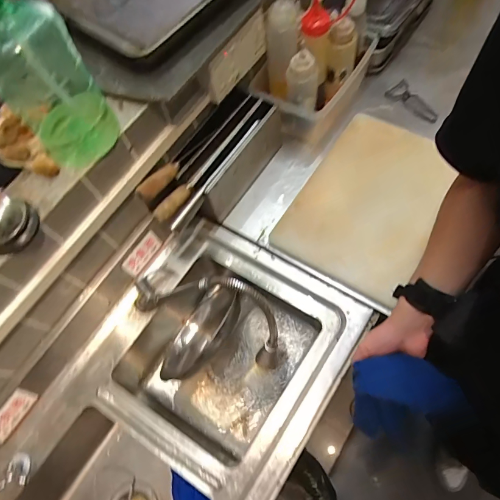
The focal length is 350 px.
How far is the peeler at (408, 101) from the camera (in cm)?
86.5
